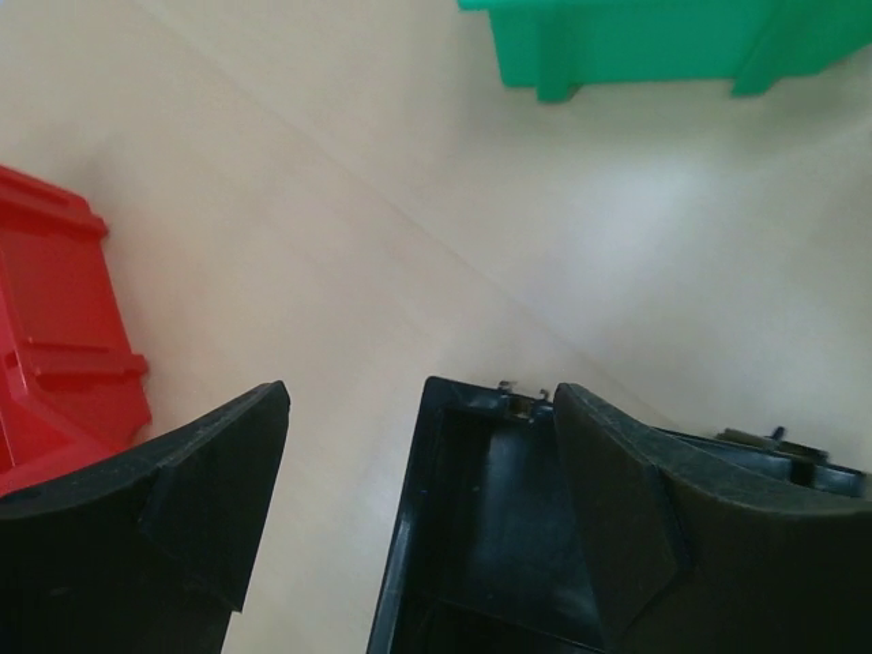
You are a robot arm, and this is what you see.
> Measure how far the red plastic bin @ [74, 408] is from the gripper's fingertips. Reply in plain English.
approx 0.19 m
> Which direction, left or right, aligns the end effector with the green bin @ [555, 47]? Reply in plain English.
Right for the green bin @ [555, 47].
> If we only count the gripper's forward direction, how far is the green bin @ [555, 47] from the fingertips? Reply in plain English.
Roughly 0.16 m ahead of the tips.
